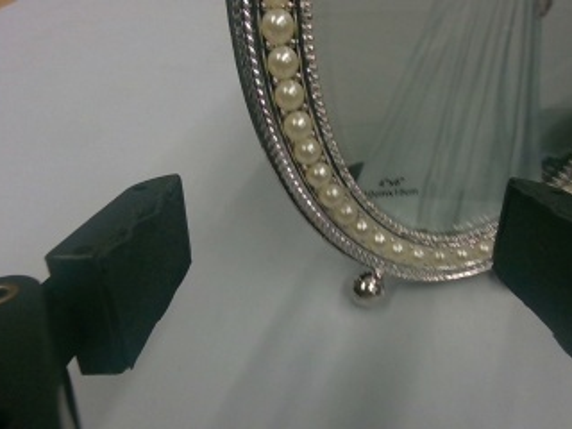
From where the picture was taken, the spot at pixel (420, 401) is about 0.118m away.
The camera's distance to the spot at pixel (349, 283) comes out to 0.143m.
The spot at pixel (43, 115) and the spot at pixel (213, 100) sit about 0.085m from each other.
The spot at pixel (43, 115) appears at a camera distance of 0.205m.
